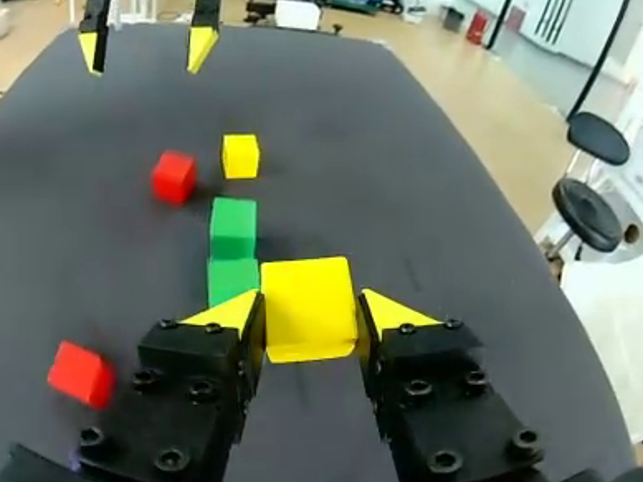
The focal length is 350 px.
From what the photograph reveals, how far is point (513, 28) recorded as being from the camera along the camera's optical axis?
3291 millimetres

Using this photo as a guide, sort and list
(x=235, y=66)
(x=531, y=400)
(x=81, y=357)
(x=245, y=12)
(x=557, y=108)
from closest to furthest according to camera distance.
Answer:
(x=81, y=357) → (x=531, y=400) → (x=235, y=66) → (x=245, y=12) → (x=557, y=108)

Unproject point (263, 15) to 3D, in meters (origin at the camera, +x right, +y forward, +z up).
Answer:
(-0.482, 2.363, 1.796)

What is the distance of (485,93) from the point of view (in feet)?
8.532

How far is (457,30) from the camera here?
3752 millimetres

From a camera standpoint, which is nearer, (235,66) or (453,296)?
(453,296)

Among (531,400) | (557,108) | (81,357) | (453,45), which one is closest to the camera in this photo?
(81,357)

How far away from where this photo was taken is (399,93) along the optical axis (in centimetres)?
50.7

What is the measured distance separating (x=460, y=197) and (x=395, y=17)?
412.1cm

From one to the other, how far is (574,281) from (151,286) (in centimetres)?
94.6

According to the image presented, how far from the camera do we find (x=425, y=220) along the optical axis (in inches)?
13.52

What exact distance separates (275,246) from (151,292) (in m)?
0.107

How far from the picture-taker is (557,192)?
91.8cm

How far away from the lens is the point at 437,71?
261.5 cm

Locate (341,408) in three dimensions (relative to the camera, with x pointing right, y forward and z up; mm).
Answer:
(13, 217, -115)

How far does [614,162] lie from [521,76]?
3196mm

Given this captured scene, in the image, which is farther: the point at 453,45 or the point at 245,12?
the point at 453,45

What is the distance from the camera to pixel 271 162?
0.347 meters

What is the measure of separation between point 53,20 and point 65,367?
11.228ft

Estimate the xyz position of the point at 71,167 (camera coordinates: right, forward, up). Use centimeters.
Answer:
(-24.9, 27.8, 5.9)

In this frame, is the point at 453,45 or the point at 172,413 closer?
the point at 172,413

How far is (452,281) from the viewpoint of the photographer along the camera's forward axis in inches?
11.88

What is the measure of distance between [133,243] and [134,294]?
0.153ft
